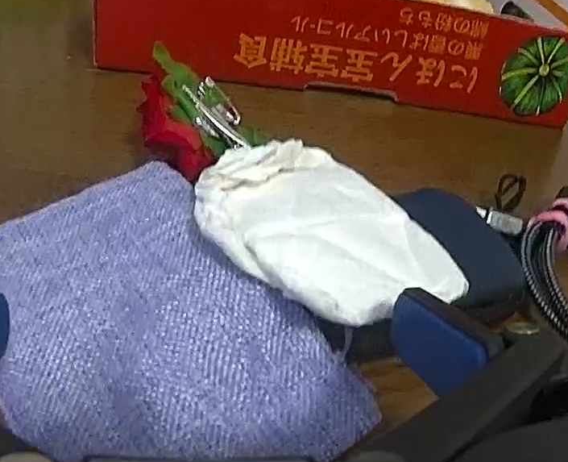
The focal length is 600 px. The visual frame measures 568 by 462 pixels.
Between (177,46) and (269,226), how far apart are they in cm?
19.3

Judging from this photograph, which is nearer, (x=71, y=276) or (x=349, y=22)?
(x=71, y=276)

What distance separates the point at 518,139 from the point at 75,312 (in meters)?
0.294

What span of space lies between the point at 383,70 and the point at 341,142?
64 millimetres

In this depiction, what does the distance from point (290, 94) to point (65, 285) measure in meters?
0.208

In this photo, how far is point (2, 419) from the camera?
0.157 m

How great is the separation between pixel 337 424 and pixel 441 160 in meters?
0.200

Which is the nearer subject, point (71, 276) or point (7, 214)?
point (71, 276)

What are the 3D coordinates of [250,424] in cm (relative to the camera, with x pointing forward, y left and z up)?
(15.8, 0.8, -5.3)

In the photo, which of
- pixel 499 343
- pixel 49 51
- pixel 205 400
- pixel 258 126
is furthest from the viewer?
pixel 49 51

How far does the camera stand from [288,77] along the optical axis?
354mm

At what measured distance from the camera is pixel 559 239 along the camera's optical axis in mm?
257

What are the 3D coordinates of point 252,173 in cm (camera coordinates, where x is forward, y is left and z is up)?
(21.0, 1.1, 2.0)

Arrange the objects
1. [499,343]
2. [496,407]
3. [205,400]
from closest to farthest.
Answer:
[496,407], [499,343], [205,400]

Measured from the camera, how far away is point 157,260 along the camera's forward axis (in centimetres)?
19.3

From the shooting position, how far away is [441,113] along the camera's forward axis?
0.372 meters

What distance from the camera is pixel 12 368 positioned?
16.5cm

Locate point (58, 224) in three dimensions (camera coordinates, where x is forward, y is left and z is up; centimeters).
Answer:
(20.7, 8.1, 0.1)

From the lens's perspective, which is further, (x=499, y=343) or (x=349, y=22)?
(x=349, y=22)

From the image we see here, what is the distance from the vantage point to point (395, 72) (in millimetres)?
354

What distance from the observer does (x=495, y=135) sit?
36.2cm

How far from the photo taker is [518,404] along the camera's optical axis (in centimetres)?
8.2

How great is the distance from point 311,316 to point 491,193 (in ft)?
0.557
